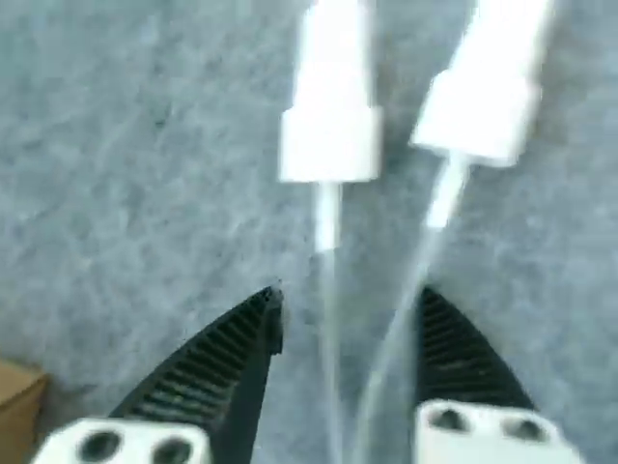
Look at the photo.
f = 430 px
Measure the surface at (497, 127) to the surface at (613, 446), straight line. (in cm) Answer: About 10 centimeters
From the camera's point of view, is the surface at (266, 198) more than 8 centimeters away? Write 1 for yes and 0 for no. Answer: 1
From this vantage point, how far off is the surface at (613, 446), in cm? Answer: About 12 centimeters
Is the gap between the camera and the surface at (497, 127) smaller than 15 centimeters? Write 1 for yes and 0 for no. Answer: 1
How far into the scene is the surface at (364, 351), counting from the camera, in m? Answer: About 0.12 meters
